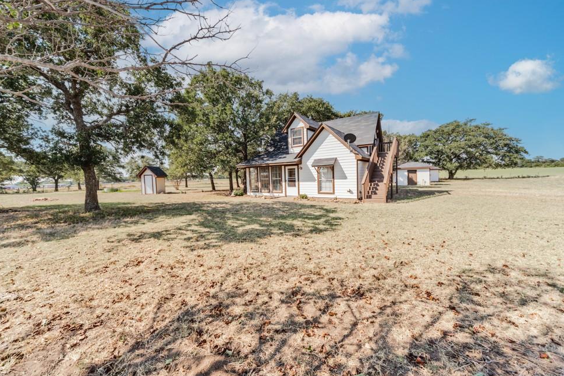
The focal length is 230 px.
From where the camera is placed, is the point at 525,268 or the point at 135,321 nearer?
the point at 135,321

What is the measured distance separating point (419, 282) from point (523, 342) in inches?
60.3

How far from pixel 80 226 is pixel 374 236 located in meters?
11.1

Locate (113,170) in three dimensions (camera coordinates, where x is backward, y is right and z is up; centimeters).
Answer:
(-4226, -3141, 337)

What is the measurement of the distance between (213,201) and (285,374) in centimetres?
1609

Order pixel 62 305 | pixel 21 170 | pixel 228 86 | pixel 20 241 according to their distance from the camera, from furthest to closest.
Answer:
pixel 21 170, pixel 20 241, pixel 228 86, pixel 62 305

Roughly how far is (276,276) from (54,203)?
23.4 meters

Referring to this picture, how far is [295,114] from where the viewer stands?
18433 mm

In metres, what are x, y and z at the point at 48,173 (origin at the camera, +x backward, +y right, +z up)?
(-11.93, -12.42, 0.81)

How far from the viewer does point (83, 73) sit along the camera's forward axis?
10.3m

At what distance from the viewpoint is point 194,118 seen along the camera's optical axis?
12766 millimetres

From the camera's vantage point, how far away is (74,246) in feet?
21.2

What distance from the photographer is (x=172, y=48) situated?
4.13 m

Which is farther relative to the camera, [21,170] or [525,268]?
[21,170]

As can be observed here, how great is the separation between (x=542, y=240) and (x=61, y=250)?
13068 mm

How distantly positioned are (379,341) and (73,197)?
110ft

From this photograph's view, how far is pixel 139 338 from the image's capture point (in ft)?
9.30

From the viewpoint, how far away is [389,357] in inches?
101

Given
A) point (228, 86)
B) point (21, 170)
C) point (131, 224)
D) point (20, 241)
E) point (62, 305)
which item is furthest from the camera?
point (21, 170)

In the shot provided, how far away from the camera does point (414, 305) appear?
3.58 m

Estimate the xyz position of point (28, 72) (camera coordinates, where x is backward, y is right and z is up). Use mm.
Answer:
(-7911, -8975, 4089)

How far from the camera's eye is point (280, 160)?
59.6 feet

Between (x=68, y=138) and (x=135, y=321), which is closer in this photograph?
(x=135, y=321)
